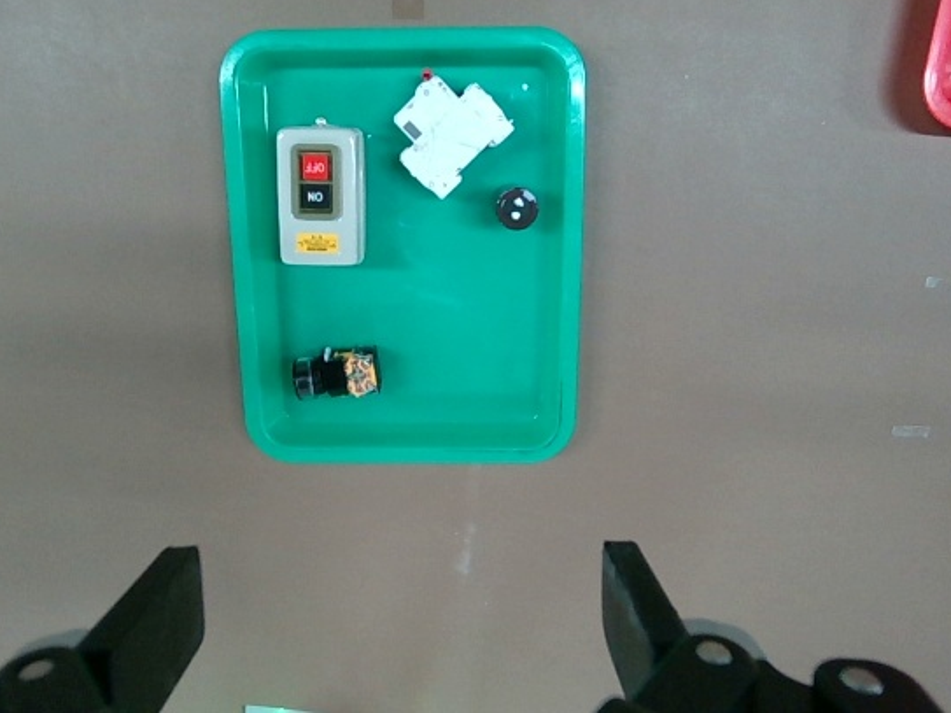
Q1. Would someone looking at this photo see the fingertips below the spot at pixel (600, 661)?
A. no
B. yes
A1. A

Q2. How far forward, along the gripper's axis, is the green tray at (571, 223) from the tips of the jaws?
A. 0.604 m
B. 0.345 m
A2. B

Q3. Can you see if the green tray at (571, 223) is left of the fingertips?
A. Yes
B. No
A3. B

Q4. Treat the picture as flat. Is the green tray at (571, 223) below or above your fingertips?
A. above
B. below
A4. A

